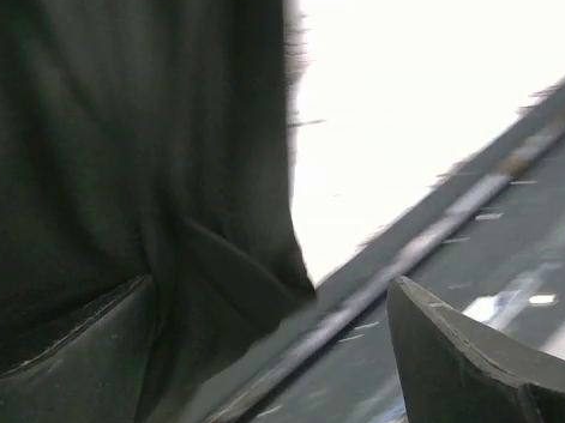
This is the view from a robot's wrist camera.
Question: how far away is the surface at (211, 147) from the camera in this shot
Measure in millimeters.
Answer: 150 mm

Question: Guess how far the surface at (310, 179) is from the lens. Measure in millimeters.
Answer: 173 mm

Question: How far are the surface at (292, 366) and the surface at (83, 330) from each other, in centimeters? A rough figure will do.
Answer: 12 cm

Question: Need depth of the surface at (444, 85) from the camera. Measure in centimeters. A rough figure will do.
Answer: 19 cm

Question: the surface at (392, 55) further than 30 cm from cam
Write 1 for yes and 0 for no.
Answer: 0

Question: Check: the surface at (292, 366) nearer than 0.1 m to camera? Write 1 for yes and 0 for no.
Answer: 0

